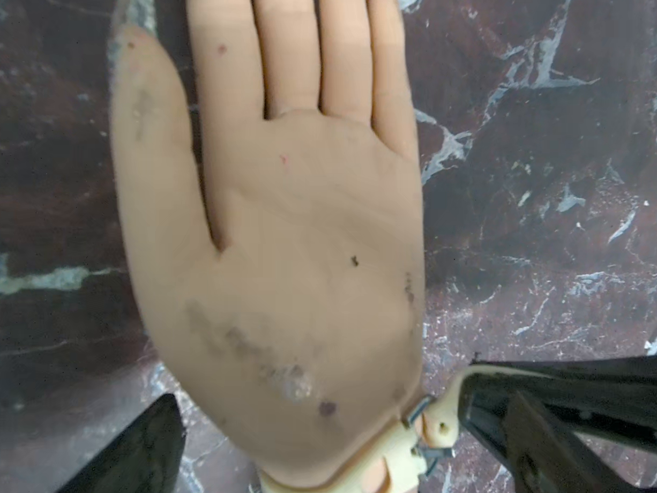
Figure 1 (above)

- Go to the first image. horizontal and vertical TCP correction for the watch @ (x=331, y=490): 0.1 inches to the left; 0.6 inches down.
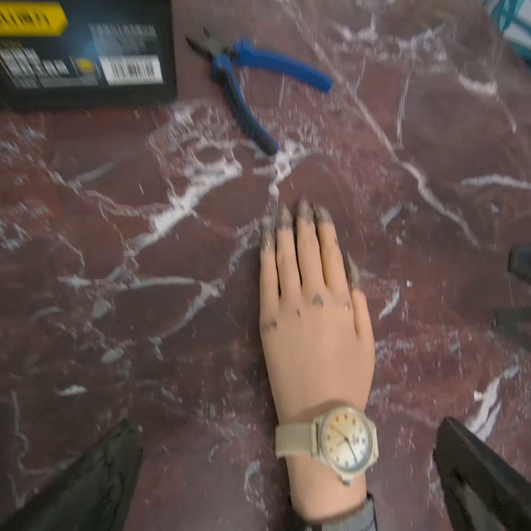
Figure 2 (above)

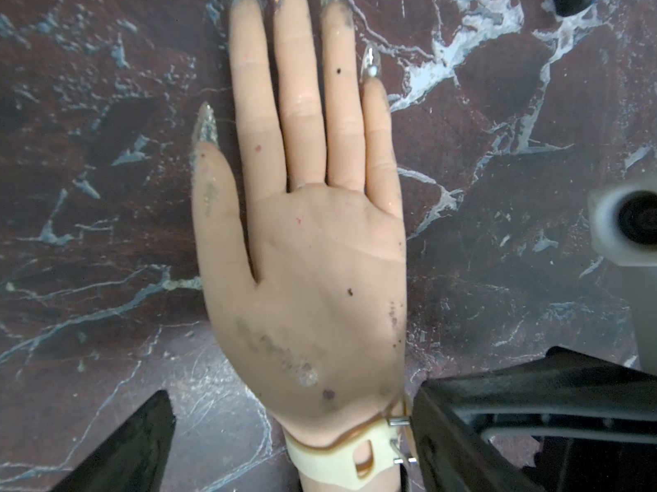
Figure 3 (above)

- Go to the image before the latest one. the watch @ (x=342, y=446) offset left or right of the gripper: 1.2 inches to the right.
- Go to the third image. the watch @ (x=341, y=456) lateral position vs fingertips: 0.8 inches to the right.
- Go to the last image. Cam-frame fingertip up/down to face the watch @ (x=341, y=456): Down.
